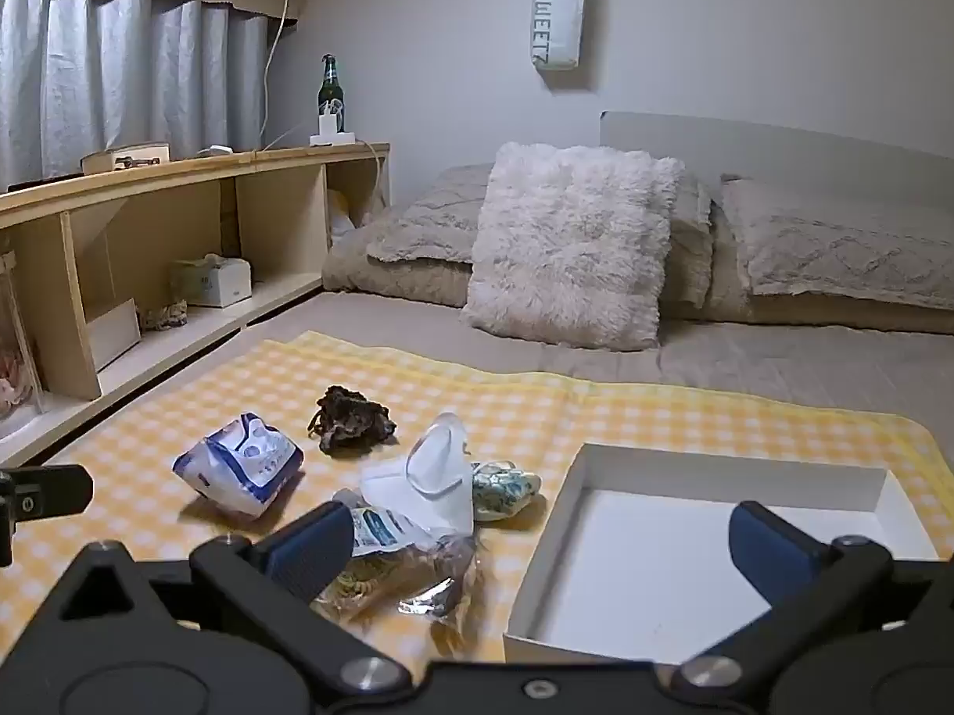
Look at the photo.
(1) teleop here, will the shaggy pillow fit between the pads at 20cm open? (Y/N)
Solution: N
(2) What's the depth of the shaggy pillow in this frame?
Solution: about 96.8cm
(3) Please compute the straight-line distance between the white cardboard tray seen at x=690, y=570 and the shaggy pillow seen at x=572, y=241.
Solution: about 64.4cm
